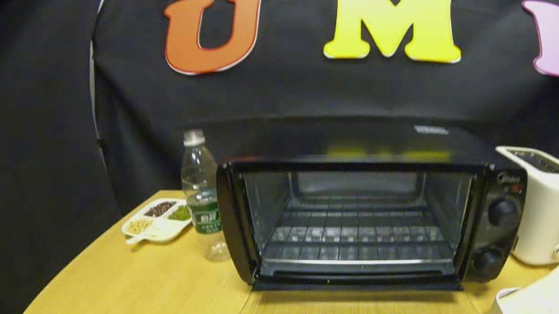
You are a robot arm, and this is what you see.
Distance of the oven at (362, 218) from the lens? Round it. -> 43 centimetres or so.
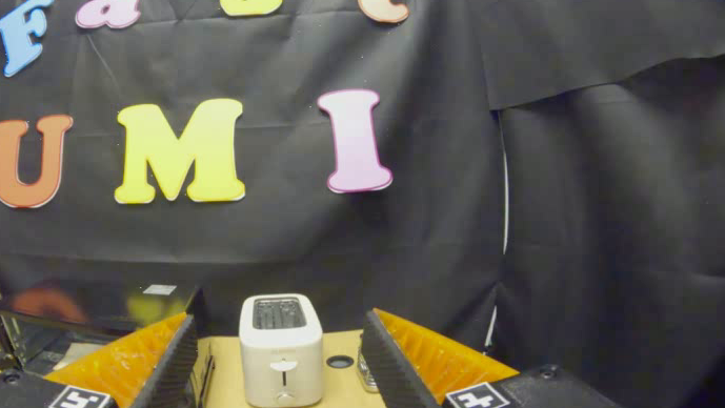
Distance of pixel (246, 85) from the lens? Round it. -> 82 centimetres or so.
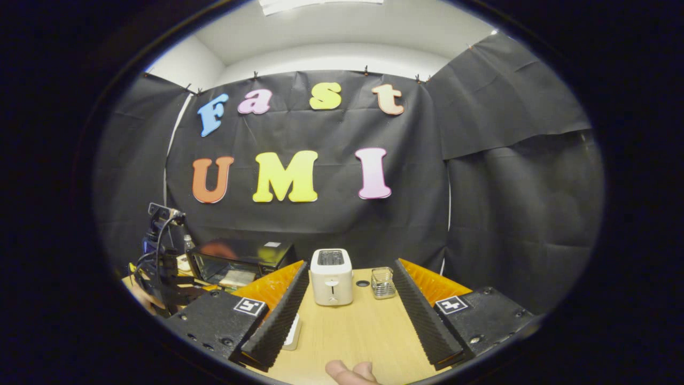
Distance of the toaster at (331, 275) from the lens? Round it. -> 45 centimetres or so.
